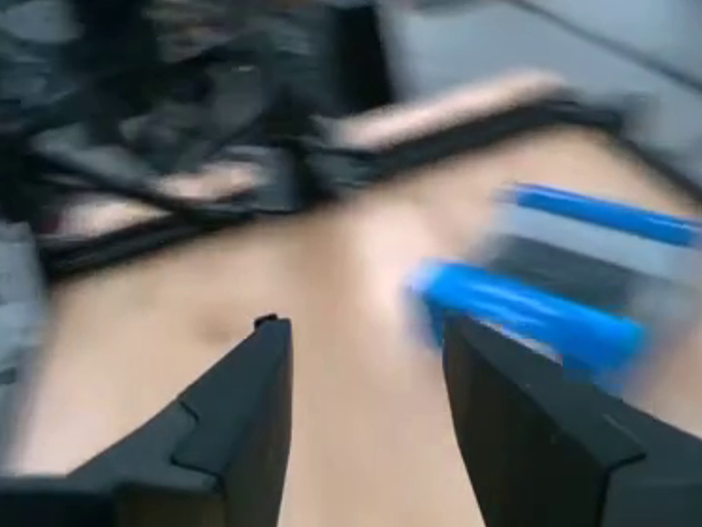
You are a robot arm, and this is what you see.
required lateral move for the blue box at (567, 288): right
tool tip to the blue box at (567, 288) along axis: 14.1 inches
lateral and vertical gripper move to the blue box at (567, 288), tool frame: right by 7.5 inches, down by 6.1 inches
